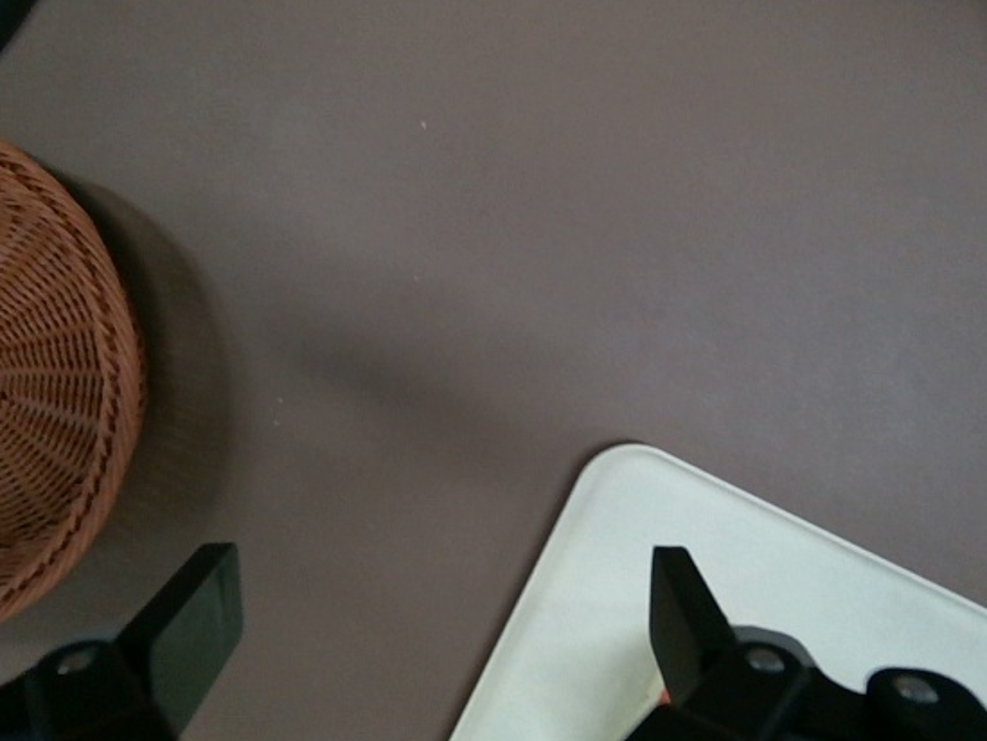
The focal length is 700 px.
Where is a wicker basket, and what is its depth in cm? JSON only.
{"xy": [33, 357], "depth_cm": 41.2}
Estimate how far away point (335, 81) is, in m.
0.411
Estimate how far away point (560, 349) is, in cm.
39.7
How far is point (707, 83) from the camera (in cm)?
38.7
